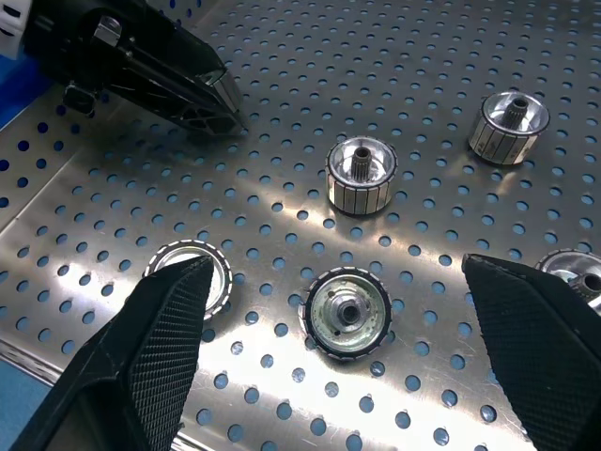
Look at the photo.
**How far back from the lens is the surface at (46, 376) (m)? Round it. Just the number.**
0.18

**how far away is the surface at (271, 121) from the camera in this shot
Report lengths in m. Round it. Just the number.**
0.26

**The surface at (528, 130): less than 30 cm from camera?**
Yes

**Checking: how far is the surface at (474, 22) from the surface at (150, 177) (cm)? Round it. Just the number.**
28

